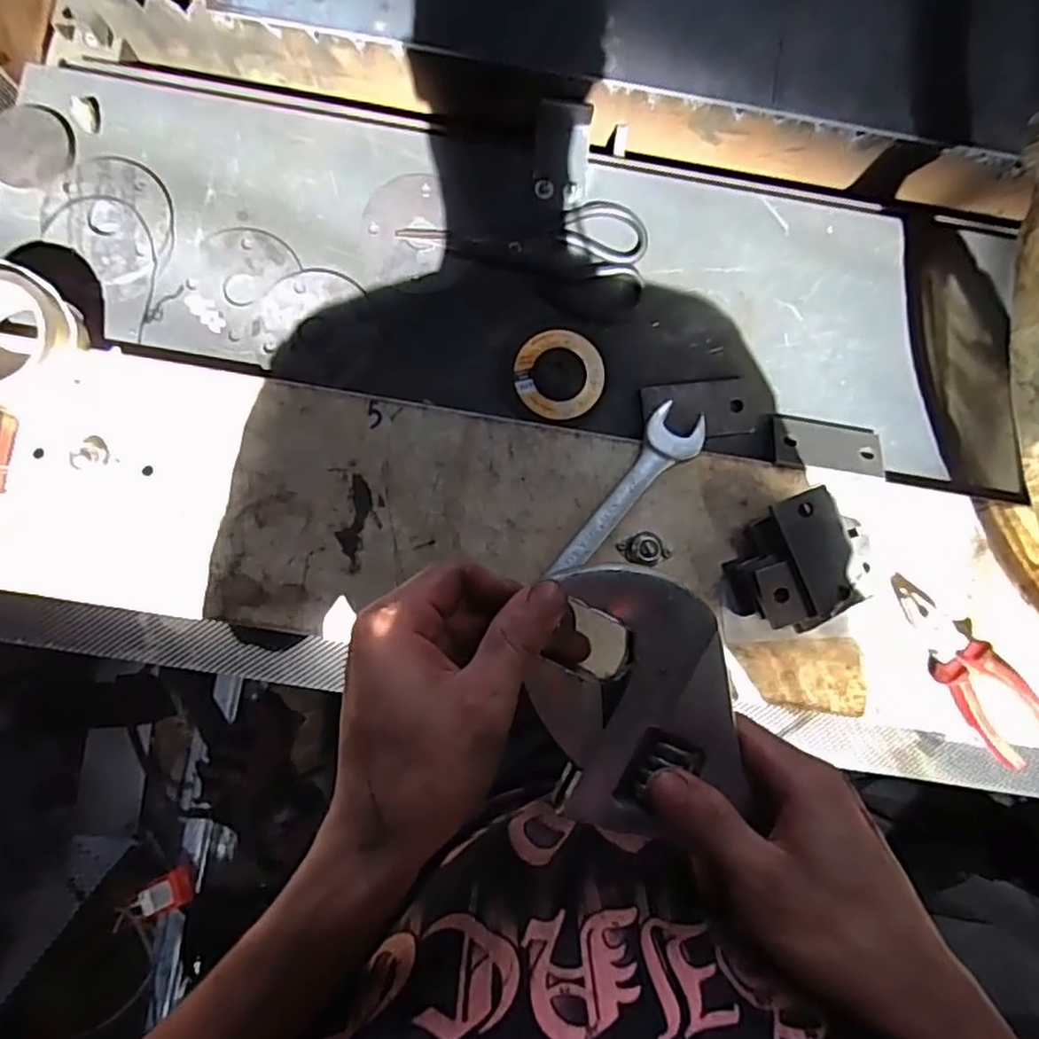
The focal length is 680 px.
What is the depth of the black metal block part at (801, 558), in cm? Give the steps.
Edge pixels: (802, 492), (802, 632)
Actual size ≈ 11.6 cm
Apparent size = 632 - 492 = 140 px
Depth = focal length * actual size / apparent size = 680 * 11.6 / 140 = 56.3 cm
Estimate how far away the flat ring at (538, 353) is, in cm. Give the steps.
Edge pixels: (558, 329), (558, 422)
Actual size ≈ 8.4 cm
Apparent size = 422 - 329 = 93 px
Depth = focal length * actual size / apparent size = 680 * 8.4 / 93 = 61.4 cm
